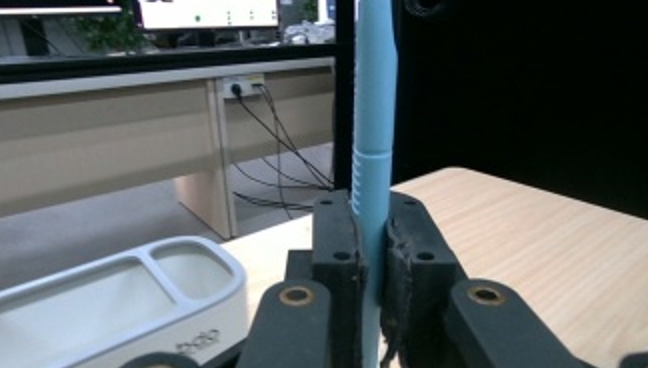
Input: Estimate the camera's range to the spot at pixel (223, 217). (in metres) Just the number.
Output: 1.81
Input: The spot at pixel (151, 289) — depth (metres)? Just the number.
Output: 0.24
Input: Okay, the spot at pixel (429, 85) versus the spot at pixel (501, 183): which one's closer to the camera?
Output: spot at pixel (501, 183)
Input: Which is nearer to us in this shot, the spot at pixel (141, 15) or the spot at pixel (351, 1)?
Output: spot at pixel (351, 1)
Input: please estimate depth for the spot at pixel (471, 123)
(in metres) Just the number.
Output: 1.36
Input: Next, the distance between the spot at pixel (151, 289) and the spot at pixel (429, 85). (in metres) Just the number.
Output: 1.34
